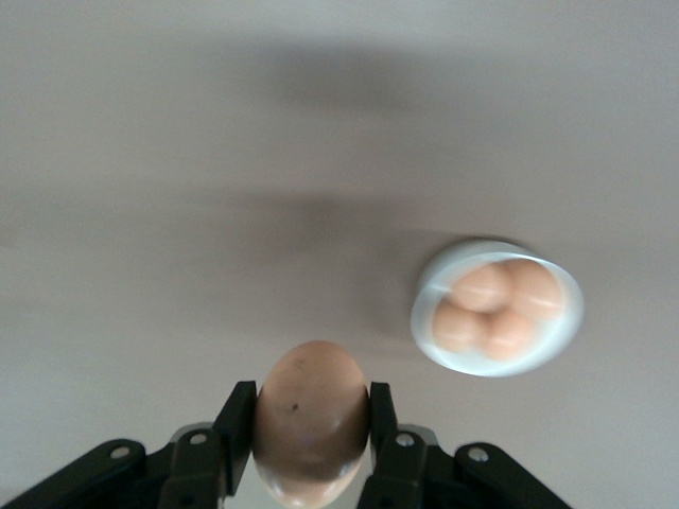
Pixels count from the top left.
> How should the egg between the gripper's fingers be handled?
It should be held gently, with only light pressure, so that its shell does not crack.
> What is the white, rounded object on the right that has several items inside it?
It is a bowl.
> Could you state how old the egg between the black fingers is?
Its age cannot be determined from the photo.
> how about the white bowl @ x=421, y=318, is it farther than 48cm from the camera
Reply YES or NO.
NO
